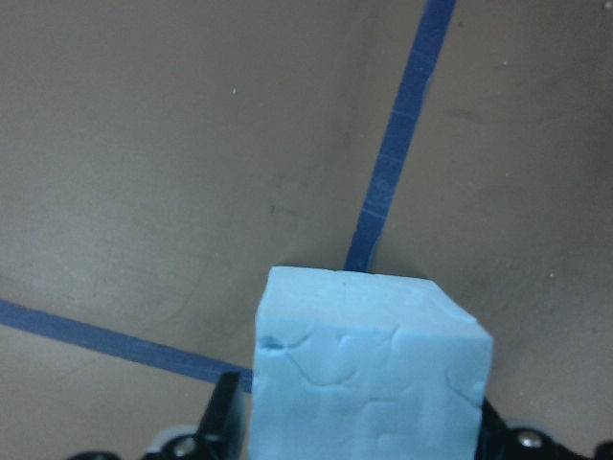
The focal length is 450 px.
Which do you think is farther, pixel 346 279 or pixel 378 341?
pixel 346 279

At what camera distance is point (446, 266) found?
0.549 feet

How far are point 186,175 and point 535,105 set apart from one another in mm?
128

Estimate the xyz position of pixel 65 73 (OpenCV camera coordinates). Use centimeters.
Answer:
(-8.6, -5.6, 15.8)

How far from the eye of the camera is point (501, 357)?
17.3 centimetres

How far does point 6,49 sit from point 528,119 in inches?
7.38

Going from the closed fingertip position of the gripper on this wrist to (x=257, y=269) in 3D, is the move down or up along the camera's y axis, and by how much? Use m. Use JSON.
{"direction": "up", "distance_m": 0.043}

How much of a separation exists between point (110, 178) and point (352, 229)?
0.299ft

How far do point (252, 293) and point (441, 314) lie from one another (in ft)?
0.242

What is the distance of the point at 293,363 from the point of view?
0.110 metres

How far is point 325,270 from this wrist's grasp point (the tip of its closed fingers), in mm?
43

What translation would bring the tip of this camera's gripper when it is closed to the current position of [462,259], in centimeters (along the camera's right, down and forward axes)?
(4.6, -4.7, 0.7)

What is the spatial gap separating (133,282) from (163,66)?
0.080 metres

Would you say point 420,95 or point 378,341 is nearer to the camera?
point 378,341

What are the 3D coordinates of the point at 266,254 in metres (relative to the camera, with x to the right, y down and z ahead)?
(-0.016, 0.009, 0.167)

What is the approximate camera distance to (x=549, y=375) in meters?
0.173

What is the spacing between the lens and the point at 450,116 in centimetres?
15.9

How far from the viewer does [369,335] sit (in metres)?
0.109

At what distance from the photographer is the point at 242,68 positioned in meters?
0.157

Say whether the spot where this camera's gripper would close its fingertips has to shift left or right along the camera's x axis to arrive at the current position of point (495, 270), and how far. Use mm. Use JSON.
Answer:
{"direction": "right", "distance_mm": 58}

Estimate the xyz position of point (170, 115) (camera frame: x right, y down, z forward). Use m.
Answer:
(-0.050, -0.041, 0.160)

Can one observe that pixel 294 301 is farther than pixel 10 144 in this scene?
No

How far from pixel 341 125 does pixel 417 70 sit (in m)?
0.032

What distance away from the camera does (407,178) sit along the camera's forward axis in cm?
16.2

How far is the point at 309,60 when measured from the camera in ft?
0.513
